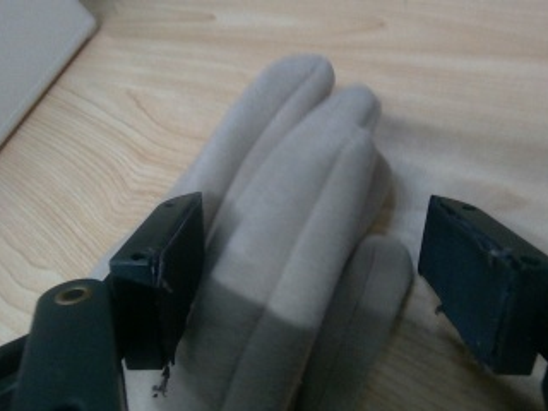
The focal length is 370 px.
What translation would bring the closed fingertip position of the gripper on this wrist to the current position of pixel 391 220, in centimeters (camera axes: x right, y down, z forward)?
(2.7, -0.2, 0.4)

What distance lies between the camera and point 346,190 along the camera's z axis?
90mm

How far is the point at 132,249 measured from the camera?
0.072 m

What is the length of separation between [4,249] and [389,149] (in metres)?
0.188

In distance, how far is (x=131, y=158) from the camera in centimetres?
17.9

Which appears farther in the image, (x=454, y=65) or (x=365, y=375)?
(x=454, y=65)

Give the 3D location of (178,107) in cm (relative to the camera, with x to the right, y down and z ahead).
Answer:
(-4.7, -4.8, 18.3)

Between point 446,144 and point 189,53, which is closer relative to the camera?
point 446,144

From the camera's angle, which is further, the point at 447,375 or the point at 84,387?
the point at 447,375

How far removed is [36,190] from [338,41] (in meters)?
0.170

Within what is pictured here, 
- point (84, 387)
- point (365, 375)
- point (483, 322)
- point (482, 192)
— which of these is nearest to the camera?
point (84, 387)

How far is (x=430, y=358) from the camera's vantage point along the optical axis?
9.7cm

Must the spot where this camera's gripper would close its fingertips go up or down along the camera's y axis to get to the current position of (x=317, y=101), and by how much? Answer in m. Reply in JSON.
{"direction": "up", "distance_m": 0.040}

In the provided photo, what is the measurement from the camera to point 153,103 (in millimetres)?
192

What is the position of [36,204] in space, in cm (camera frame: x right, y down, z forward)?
(-12.2, 0.0, 19.1)

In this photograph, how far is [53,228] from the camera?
0.177 meters

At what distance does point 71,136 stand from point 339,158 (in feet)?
0.575

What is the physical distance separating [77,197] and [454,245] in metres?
0.169

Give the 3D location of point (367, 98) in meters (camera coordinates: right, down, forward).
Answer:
(0.027, -0.031, 0.109)

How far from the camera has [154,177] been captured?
16.7 centimetres

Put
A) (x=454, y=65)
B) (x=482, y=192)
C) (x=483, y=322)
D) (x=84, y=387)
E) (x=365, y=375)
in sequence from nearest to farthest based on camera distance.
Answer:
(x=84, y=387) → (x=483, y=322) → (x=365, y=375) → (x=482, y=192) → (x=454, y=65)

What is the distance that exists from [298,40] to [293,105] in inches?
2.71

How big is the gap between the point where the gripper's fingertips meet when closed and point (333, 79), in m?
0.053

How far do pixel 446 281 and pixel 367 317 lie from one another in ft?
0.064

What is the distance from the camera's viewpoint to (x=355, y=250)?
3.69 inches

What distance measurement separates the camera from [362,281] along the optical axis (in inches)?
3.56

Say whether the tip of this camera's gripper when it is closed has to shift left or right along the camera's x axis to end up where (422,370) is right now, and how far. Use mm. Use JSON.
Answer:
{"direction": "right", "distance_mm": 29}
